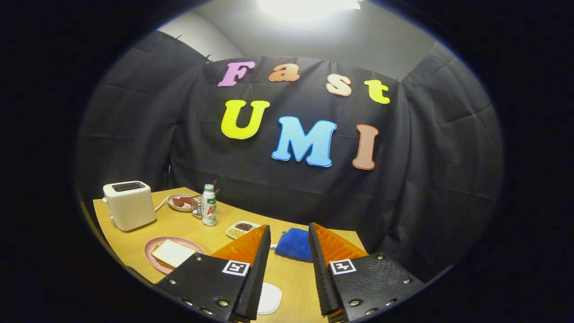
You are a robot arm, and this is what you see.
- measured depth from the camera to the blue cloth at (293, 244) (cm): 39.9
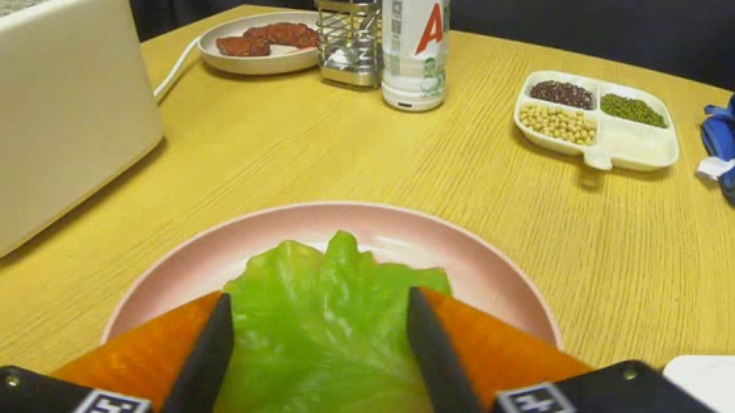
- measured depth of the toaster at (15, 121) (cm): 18.8
